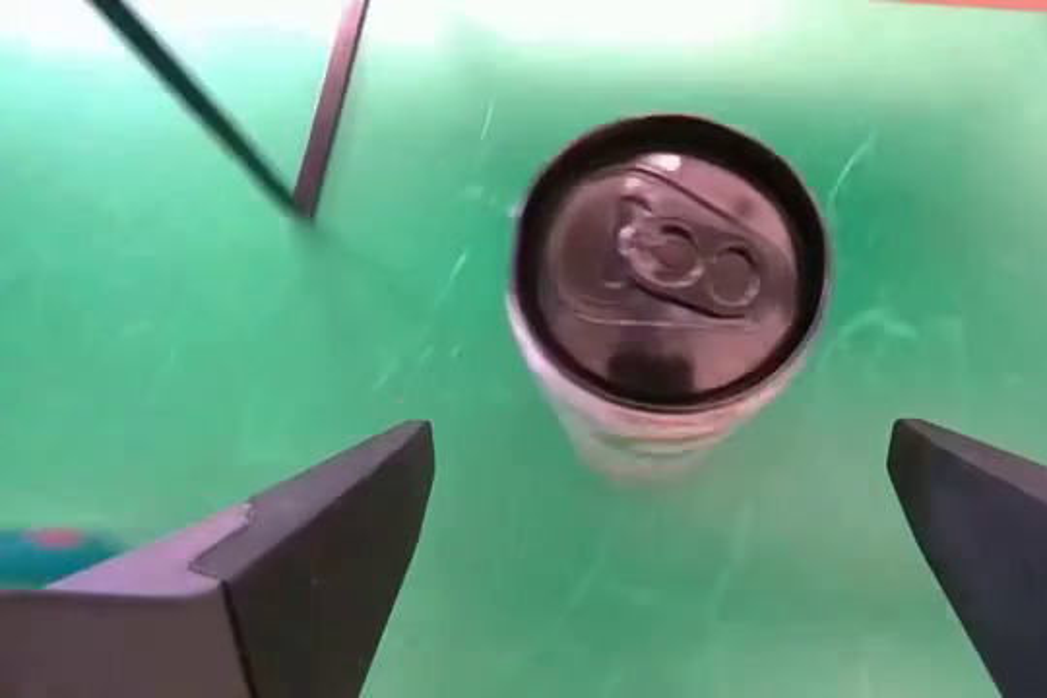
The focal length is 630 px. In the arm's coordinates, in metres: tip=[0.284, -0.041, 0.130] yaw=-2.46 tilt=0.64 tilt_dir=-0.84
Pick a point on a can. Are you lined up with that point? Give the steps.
Can: pixel (667, 291)
Where the gripper would land if lowered straight down: (659, 497)
Offset right in the image ≈ -0.002 m
Offset up in the image ≈ 0.026 m
Image right, in the arm's axes = (cos(yaw), sin(yaw)) = (cos(-2.46), sin(-2.46)) = (-0.777, -0.630)
Image up, in the arm's axes = (-sin(yaw), cos(yaw)) = (0.630, -0.777)
Move = offset right × image right + offset up × image up = -0.002 × (-0.777, -0.630) + 0.026 × (0.630, -0.777) = (0.018, -0.019) m
Target = tip + move = (0.284, -0.041) + (0.018, -0.019) = (0.302, -0.060) m
Distance to move = √(0.018² + (-0.019)²) = 0.026 m
Lined up (within 0.02 m)? 0.026 ≥ 0.02, so no
